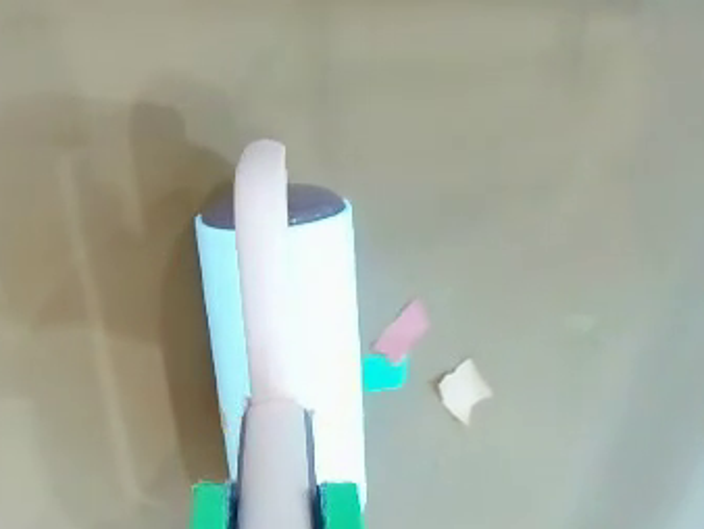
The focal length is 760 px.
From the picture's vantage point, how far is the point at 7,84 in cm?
17.2

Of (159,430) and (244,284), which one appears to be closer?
(244,284)

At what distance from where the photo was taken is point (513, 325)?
1.136ft

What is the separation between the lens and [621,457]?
0.479 meters

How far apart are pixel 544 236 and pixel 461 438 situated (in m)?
0.103

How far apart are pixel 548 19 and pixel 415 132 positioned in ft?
0.350

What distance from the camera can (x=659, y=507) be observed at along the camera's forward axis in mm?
572

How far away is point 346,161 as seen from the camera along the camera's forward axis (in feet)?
0.838

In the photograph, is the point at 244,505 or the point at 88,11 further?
the point at 88,11

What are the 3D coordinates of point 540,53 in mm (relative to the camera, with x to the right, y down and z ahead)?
(86, -96, 327)

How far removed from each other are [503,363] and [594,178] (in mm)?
112

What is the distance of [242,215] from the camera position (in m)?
0.153

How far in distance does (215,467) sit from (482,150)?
16.5 centimetres

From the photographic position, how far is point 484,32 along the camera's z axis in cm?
29.7

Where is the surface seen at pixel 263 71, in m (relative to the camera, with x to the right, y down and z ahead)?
(-0.026, -0.059, 0.226)

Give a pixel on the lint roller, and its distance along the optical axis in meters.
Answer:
(284, 317), 0.155 meters

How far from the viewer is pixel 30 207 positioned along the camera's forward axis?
182mm

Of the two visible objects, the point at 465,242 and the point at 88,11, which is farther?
the point at 465,242
